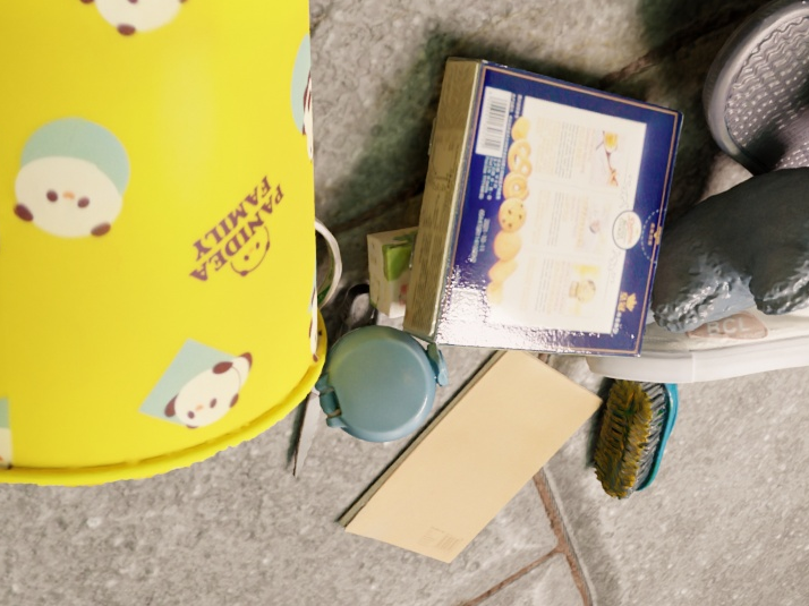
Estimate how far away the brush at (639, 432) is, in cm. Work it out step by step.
Opposite edges: (648, 382), (616, 498)
Actual size across the view ≈ 10.9 cm
Size in the image = sqrt((648 - 616)^2 + (498 - 382)^2) = 120 px
Focal length ≈ 1040 px
Distance = focal length * actual size / size in the image = 1040 * 10.9 / 120 = 94.5 cm
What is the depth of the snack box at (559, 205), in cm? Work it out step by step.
Opposite edges: (561, 80), (515, 348)
Actual size across the view ≈ 18.4 cm
Size in the image = sqrt((561 - 515)^2 + (348 - 80)^2) = 272 px
Distance = focal length * actual size / size in the image = 1040 * 18.4 / 272 = 70.4 cm
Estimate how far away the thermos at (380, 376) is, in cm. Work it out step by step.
Opposite edges: (327, 358), (431, 410)
Actual size across the view ≈ 7.0 cm
Size in the image = sqrt((431 - 327)^2 + (410 - 358)^2) = 116 px
Distance = focal length * actual size / size in the image = 1040 * 7.0 / 116 = 62.8 cm
